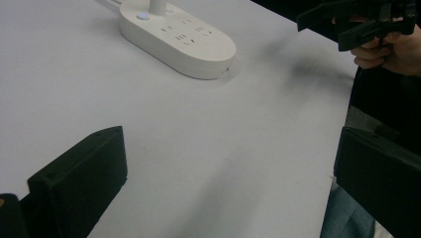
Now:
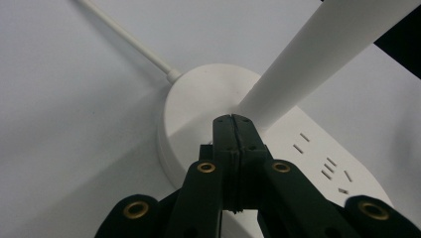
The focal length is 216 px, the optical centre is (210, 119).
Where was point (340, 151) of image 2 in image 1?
[208, 26]
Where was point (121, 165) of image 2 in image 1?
[104, 33]
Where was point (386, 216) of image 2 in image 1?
on the gripper
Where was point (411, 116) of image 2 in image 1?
[287, 37]
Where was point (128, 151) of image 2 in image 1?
[107, 30]
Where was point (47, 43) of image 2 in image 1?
out of view
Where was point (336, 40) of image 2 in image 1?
out of view
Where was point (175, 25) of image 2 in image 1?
out of view
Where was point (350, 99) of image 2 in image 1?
[241, 28]
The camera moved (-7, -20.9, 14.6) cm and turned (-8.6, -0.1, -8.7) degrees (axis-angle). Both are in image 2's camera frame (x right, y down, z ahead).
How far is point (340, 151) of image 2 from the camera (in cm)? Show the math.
In image 1: (208, 26)
Lens distortion: small
Corrected for the turn = (208, 26) rotated by (8.6, 0.1, 8.7) degrees = (226, -14)
Disparity in y = -14 − 151 = -165 px
Pixels from centre = -14 − 119 = -133 px
Depth = (focal length × move down − pixels from centre × move ahead) / disparity = (216 × (-20.9) − (-133) × 14.6) / (-165) = (-4514.4 − (-1941.8)) / (-165) = -2572.6 / (-165) = 15.6 cm
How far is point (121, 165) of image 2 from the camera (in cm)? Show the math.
In image 1: (104, 33)
Lens distortion: small
Corrected for the turn = (104, 33) rotated by (8.6, 0.1, 8.7) degrees = (114, -24)
Disparity in y = -24 − 165 = -189 px
Pixels from centre = -24 − 119 = -143 px
Depth = (focal length × move down − pixels from centre × move ahead) / disparity = (216 × (-20.9) − (-143) × 14.6) / (-189) = (-4514.4 − (-2087.8)) / (-189) = -2426.6 / (-189) = 12.8 cm
